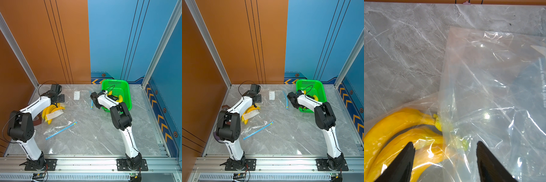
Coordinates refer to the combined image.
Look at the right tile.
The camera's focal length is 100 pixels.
Are you pointing at the zip-top bag at pixel 423,101 closely enough that the miss is under 3 centimeters? Write 1 for yes and 0 for no.
Answer:
0
How far do I shift left or right to line up with the bananas at pixel 391,126, in centimeters?
Answer:
8.5 left
How far in front of the end effector tip, along its axis, is the zip-top bag at pixel 423,101, in centimeters? Leave out the unit.
Answer:
12.3
